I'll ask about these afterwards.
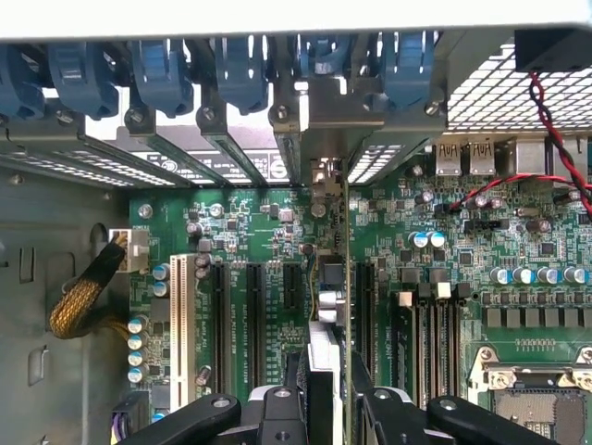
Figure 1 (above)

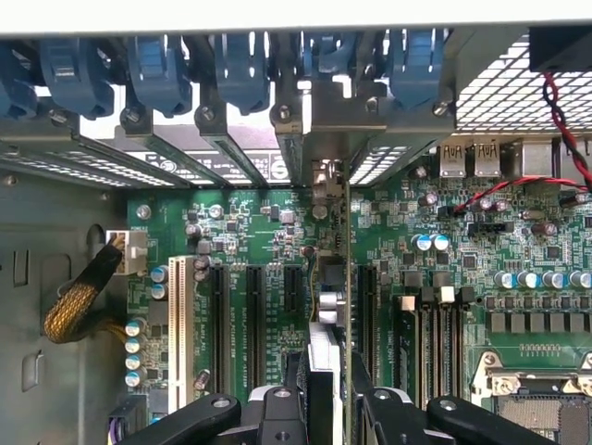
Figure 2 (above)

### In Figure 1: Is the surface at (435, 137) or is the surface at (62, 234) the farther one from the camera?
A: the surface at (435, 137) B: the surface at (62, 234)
B: the surface at (62, 234)

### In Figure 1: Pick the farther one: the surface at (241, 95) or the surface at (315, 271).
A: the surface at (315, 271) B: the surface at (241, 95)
A: the surface at (315, 271)

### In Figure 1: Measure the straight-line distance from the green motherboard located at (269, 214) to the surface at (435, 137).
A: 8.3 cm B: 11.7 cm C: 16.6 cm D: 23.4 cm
B: 11.7 cm

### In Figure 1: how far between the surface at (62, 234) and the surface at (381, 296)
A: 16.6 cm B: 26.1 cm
A: 16.6 cm

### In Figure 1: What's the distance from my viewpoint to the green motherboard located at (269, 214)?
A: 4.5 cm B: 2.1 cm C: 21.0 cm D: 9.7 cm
C: 21.0 cm

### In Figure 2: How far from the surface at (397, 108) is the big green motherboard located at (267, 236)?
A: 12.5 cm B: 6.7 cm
A: 12.5 cm

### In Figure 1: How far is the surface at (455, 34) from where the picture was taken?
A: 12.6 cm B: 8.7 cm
B: 8.7 cm

